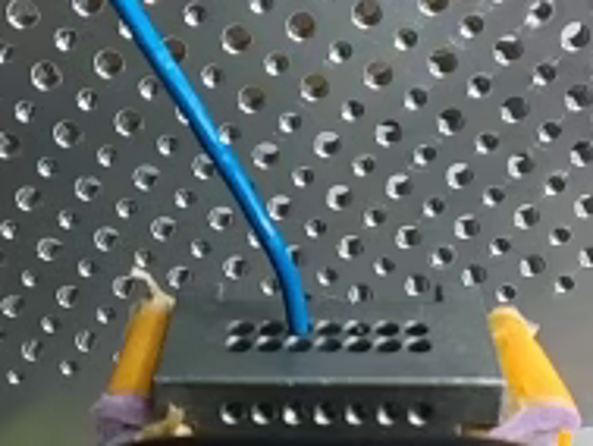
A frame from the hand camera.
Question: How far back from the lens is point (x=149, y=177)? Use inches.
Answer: 12 in.

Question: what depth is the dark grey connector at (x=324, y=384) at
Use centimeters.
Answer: 11 cm.

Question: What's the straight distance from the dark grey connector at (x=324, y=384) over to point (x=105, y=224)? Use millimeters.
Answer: 223 mm.

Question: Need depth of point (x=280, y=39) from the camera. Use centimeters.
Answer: 28 cm.

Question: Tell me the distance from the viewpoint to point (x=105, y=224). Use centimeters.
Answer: 32 cm.

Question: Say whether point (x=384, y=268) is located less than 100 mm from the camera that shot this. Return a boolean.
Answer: False

